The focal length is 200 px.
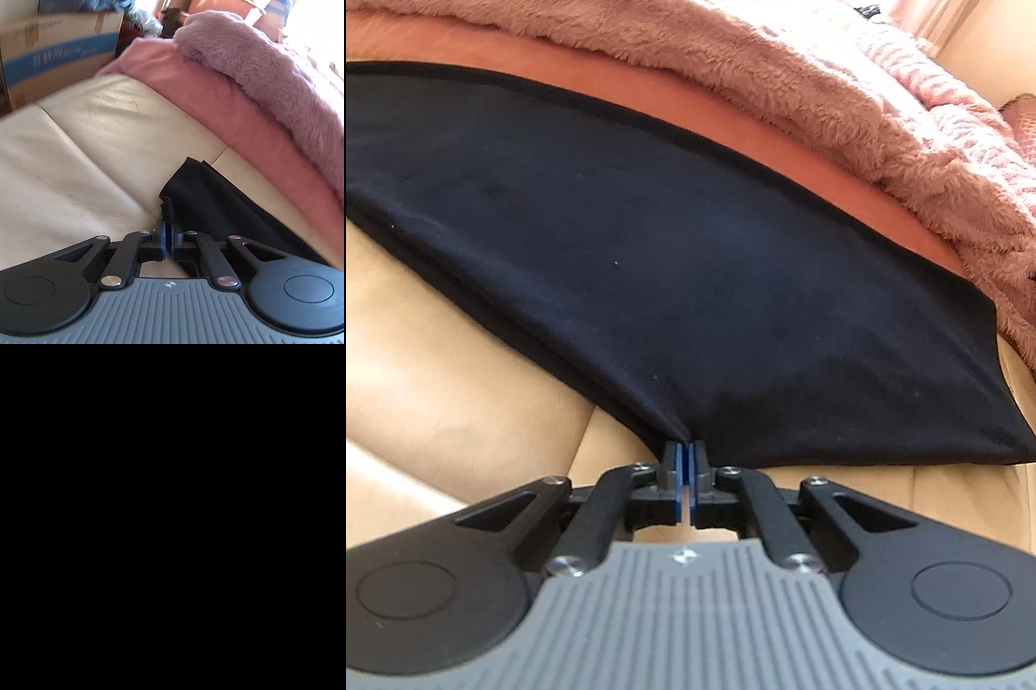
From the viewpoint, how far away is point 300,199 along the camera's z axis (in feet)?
0.84

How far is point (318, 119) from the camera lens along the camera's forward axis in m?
0.24

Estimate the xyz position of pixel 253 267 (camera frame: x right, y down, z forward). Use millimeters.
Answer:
(32, 36, 64)

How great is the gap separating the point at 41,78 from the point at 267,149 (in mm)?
955

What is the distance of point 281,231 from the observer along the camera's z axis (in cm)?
20.0

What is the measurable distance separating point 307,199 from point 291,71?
0.20 meters

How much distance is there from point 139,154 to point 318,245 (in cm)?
30.5

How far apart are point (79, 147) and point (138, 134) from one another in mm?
74

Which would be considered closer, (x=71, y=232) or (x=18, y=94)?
(x=71, y=232)

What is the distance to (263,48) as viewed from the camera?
0.799 feet

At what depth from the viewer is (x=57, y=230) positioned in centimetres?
14.5

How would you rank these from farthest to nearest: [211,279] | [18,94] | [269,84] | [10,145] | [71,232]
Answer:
1. [18,94]
2. [269,84]
3. [10,145]
4. [71,232]
5. [211,279]

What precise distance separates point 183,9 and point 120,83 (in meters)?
1.56

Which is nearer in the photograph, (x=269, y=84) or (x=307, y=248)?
(x=307, y=248)

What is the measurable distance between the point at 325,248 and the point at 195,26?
449 mm

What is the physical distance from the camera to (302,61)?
1098 mm

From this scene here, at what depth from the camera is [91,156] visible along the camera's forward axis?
20.0 cm

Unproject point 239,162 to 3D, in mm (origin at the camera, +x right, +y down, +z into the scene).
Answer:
(99, -15, 278)

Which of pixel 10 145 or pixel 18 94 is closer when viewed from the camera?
pixel 10 145

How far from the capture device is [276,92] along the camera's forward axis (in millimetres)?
256

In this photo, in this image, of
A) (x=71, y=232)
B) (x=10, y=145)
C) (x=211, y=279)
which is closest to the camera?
(x=211, y=279)

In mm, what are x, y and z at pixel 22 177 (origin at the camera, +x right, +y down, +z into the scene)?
(-159, 5, 164)

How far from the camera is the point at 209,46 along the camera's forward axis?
279 millimetres
